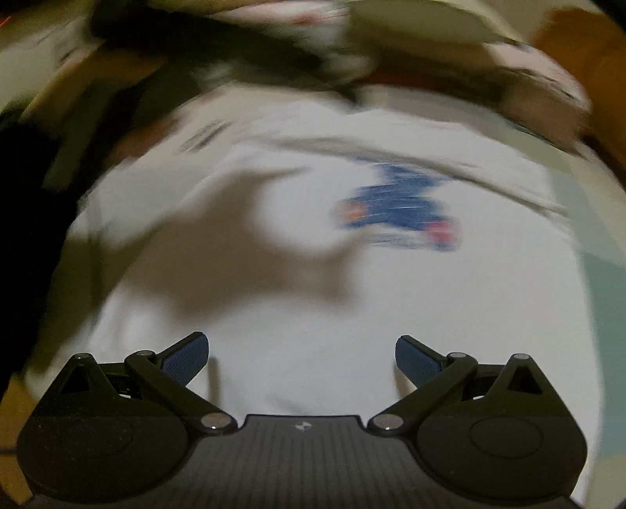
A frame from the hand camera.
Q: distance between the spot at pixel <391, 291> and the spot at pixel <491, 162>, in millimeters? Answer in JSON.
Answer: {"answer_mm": 272}
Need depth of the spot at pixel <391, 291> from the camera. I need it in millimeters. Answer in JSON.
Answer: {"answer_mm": 200}
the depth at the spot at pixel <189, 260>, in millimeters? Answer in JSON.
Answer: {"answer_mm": 219}
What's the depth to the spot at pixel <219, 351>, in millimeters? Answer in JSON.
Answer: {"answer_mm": 172}
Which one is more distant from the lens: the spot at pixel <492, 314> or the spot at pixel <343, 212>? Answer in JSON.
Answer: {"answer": "spot at pixel <343, 212>"}
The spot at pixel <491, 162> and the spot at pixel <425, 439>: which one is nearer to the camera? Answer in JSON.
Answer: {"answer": "spot at pixel <425, 439>"}
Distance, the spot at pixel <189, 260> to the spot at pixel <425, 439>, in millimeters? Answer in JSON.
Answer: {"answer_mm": 210}
